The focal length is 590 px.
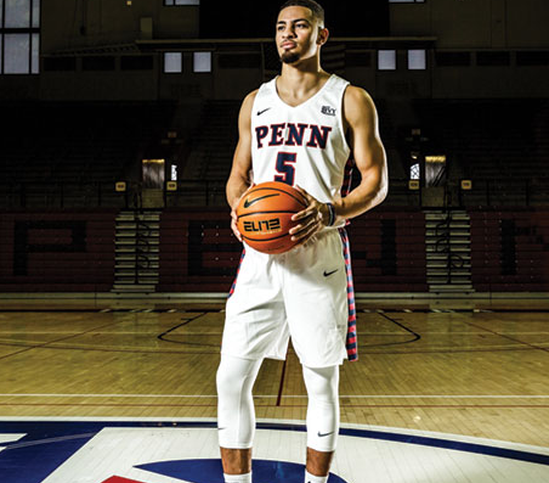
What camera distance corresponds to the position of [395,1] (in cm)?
1636

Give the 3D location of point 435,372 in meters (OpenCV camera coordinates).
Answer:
(1.17, 0.95, 4.32)

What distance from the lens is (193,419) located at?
10.2 ft

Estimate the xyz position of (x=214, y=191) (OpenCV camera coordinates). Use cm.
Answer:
(-126, -105, 1251)

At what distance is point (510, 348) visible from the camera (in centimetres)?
543

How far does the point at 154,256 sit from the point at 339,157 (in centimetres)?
1056

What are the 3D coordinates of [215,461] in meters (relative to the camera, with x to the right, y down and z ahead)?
(-0.23, 0.88, 2.42)

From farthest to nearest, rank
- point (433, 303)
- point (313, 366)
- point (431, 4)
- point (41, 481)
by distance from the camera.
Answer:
1. point (431, 4)
2. point (433, 303)
3. point (41, 481)
4. point (313, 366)

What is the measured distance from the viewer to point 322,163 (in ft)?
6.13

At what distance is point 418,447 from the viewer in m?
2.58

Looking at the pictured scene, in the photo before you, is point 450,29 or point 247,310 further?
point 450,29

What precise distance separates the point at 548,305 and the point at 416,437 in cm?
796

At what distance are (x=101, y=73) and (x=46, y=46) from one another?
163 cm

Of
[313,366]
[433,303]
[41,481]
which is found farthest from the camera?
[433,303]

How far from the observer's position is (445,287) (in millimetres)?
11589

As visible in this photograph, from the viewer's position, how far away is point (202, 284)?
38.2 feet

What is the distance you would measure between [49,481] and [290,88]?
162 cm

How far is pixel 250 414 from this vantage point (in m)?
1.83

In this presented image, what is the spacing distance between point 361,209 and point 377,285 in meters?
9.91

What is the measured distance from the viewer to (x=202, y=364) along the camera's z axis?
4697 mm

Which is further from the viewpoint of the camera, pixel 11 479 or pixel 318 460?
pixel 11 479

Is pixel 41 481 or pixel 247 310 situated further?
pixel 41 481

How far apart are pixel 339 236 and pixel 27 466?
4.96 ft
